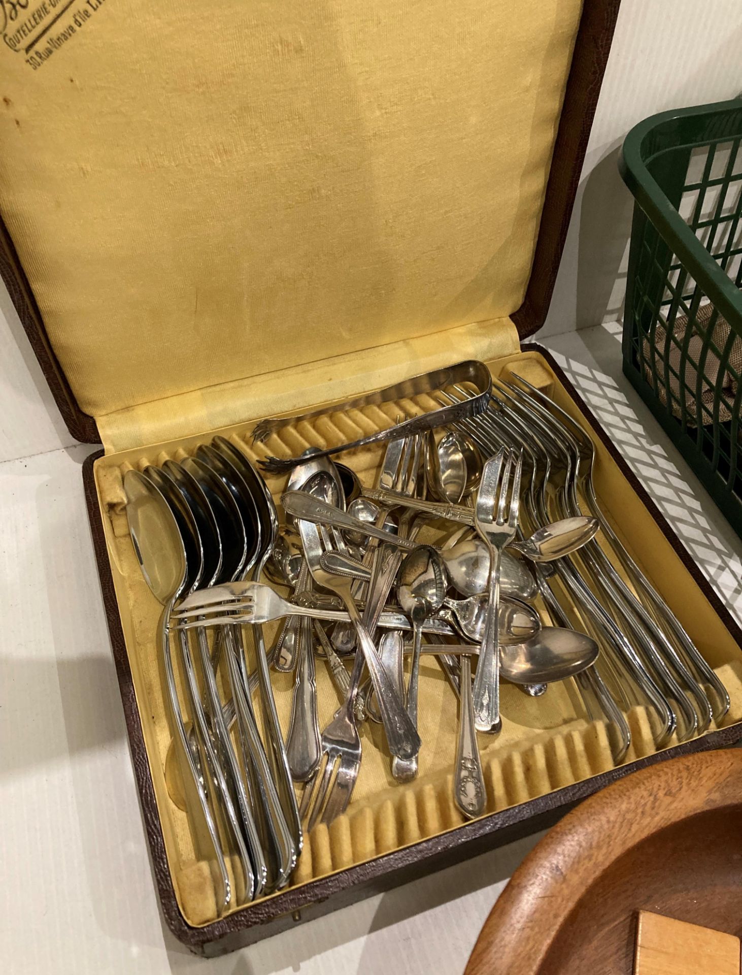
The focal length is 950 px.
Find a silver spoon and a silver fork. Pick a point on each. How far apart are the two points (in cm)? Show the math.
Silver spoon: pixel (167, 591), depth ≈ 40.8 cm
Silver fork: pixel (345, 714), depth ≈ 38.3 cm
Difference in the image plane ≈ 9.1 cm
Depth difference = 40.8 - 38.3 = 2.5 cm
Total distance = sqrt(difference in the image plane^2 + depth difference^2) = sqrt(9.1^2 + 2.5^2) = 9.4 cm
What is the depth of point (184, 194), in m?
0.38
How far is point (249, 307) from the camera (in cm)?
42.6
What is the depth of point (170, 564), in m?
0.41
